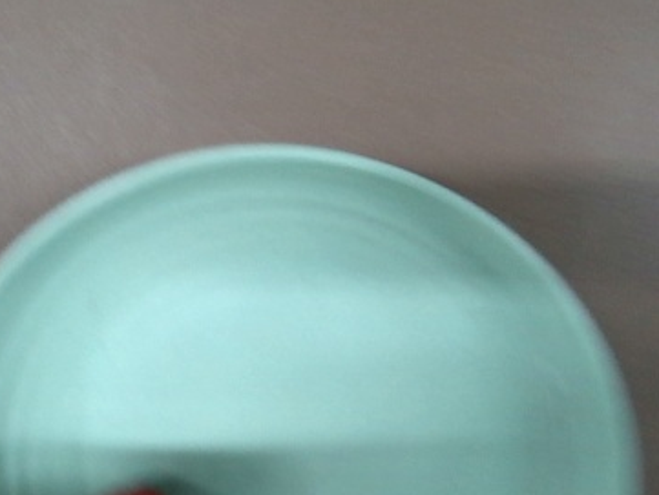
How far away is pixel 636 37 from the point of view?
0.689 ft

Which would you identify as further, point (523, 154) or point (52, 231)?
point (523, 154)

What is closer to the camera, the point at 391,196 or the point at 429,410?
the point at 391,196

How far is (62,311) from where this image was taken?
19.6 centimetres

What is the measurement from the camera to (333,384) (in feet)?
0.688

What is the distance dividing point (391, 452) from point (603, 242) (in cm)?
8.8

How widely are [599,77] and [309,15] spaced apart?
8.3 centimetres

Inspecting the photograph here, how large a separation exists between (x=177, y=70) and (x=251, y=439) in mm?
110

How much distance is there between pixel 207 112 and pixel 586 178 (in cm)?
11.1

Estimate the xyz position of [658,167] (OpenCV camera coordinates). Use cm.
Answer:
(9.4, -2.2, 21.4)

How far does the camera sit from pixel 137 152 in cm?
20.4

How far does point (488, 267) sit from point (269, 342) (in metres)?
0.066

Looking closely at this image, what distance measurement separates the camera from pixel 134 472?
0.684ft

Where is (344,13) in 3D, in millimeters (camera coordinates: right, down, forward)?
(4, -64, 204)

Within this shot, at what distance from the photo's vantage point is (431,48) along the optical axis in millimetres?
207

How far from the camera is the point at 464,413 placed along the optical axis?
0.212 metres

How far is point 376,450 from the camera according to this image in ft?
0.696

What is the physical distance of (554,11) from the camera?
0.682ft

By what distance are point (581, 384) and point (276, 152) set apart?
104 mm

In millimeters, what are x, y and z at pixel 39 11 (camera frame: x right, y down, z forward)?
(-81, -65, 198)
